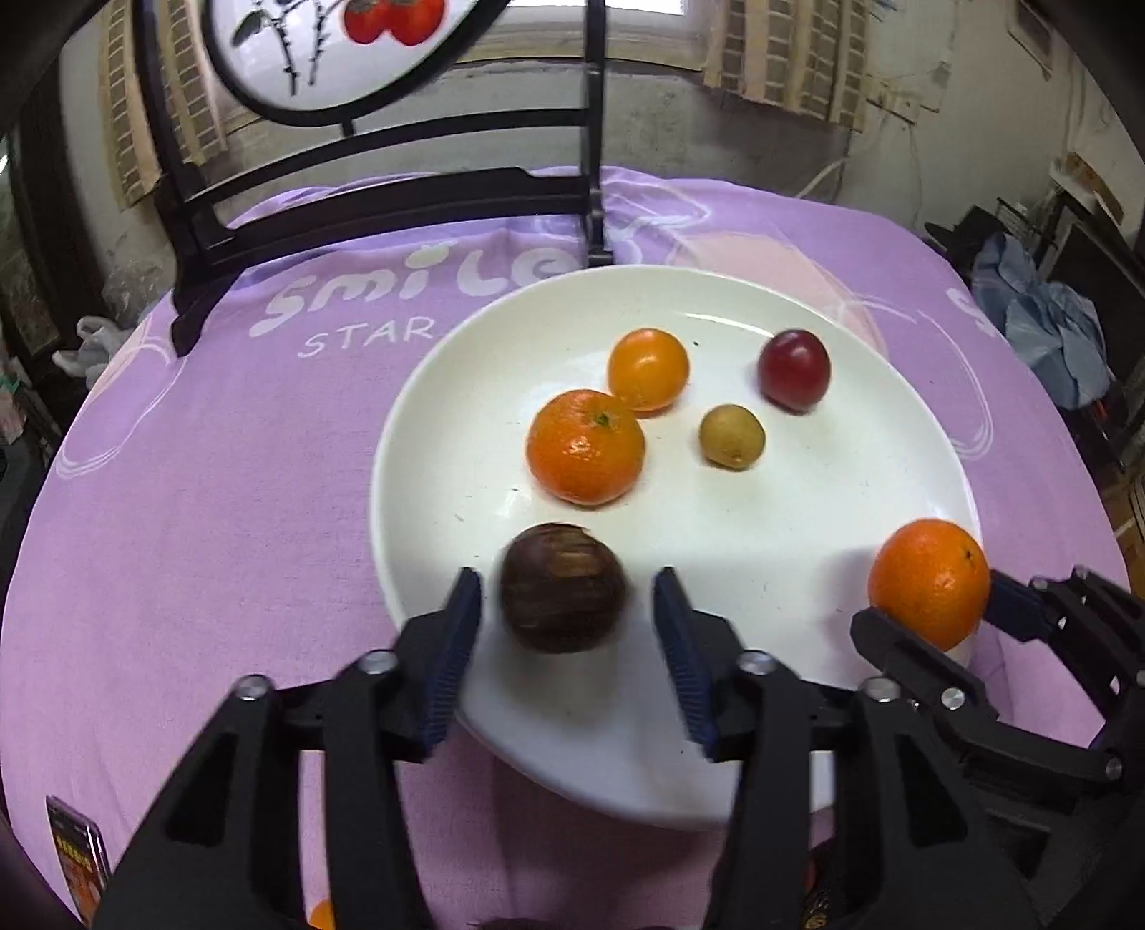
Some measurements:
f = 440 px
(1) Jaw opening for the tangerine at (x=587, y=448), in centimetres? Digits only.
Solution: 4
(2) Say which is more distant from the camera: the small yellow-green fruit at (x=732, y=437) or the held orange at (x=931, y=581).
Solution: small yellow-green fruit
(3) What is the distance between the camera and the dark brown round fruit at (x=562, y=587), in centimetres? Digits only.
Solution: 12
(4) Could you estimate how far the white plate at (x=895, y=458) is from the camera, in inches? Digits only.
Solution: 7
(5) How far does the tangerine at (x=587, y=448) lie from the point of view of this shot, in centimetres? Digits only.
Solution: 15
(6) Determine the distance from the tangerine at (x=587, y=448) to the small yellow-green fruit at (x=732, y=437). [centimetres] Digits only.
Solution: 6
